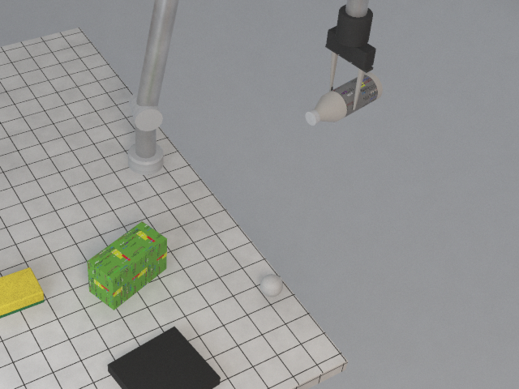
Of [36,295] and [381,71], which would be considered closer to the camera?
[36,295]

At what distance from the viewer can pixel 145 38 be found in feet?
11.796

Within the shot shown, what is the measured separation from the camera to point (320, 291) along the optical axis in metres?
2.702

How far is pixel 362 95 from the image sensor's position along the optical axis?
178.5 cm

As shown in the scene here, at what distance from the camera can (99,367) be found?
1.397 meters

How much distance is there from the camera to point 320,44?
12.074 ft

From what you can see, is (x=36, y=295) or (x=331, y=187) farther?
(x=331, y=187)

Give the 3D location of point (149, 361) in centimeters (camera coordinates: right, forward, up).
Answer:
(-17.5, 138.9, -26.6)

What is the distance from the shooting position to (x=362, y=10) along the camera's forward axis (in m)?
1.626

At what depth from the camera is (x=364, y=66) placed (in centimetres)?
167.6

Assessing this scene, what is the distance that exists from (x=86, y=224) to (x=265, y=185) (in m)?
1.446

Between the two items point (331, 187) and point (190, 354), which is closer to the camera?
point (190, 354)

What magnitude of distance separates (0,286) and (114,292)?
7.60 inches

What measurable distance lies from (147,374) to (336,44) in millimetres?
742

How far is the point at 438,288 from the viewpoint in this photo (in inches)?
108.46

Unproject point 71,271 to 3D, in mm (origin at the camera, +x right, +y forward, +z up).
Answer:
(-330, 1535, -135)

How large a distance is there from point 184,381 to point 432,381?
1.307 meters
